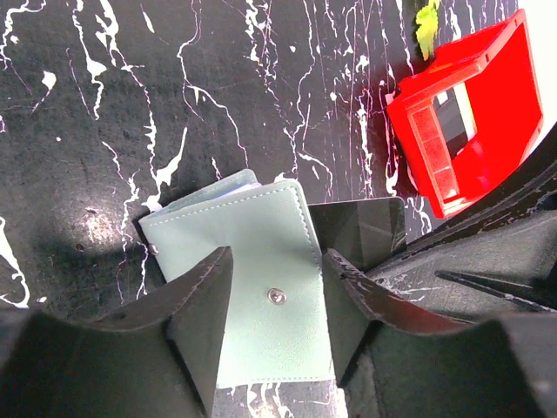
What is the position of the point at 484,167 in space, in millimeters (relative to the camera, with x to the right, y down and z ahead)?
(213, -46, 350)

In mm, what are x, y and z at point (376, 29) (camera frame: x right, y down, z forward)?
(88, -166, 305)

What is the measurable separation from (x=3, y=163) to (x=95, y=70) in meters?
0.058

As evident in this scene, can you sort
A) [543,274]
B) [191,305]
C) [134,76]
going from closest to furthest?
[191,305] → [543,274] → [134,76]

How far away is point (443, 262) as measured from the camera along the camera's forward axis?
0.441 feet

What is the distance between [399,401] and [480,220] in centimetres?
9.5

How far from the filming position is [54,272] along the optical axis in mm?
148

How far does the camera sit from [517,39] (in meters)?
0.336

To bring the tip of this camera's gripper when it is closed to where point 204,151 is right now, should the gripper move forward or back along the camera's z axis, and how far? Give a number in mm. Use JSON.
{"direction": "forward", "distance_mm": 46}

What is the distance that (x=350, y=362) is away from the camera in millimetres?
91

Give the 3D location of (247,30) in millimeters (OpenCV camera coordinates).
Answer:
(-21, -116, 215)

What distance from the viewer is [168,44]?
0.183 metres

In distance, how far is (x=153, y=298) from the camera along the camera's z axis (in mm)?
89

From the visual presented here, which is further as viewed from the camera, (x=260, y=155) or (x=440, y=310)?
(x=260, y=155)

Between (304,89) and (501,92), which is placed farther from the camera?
(501,92)

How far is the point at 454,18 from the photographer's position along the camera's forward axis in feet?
1.340

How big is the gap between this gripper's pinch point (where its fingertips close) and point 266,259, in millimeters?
6

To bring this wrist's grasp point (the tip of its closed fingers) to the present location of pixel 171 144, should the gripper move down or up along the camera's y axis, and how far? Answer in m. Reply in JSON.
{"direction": "up", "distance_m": 0.056}

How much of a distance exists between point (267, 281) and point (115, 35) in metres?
0.142

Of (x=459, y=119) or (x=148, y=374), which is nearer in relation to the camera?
(x=148, y=374)

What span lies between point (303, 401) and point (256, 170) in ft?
0.546

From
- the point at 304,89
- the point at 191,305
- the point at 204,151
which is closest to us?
the point at 191,305

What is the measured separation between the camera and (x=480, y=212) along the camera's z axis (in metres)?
0.136

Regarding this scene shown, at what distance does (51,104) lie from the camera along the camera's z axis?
0.488 feet

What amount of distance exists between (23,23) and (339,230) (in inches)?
6.33

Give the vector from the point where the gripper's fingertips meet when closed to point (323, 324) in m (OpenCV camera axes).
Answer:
(0.022, 0.033, 0.009)

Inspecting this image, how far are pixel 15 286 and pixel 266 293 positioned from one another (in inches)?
4.17
